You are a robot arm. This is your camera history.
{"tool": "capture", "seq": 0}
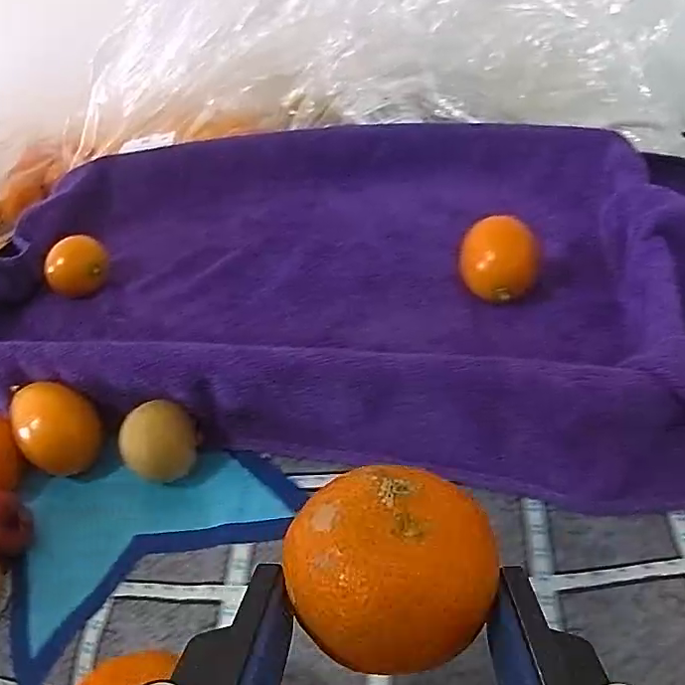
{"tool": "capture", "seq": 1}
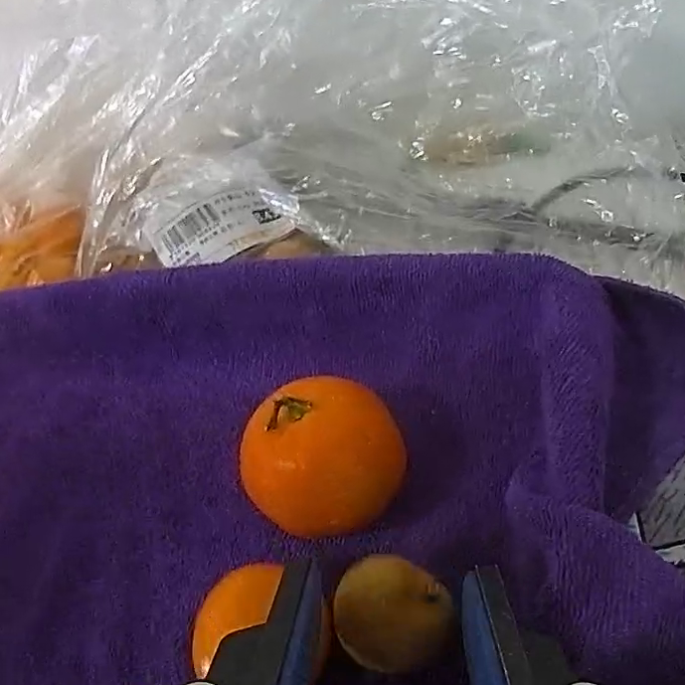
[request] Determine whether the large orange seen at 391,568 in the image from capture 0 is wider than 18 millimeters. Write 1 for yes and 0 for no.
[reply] 1
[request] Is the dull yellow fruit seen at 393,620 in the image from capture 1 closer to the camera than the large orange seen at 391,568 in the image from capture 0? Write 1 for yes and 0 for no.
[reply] 0
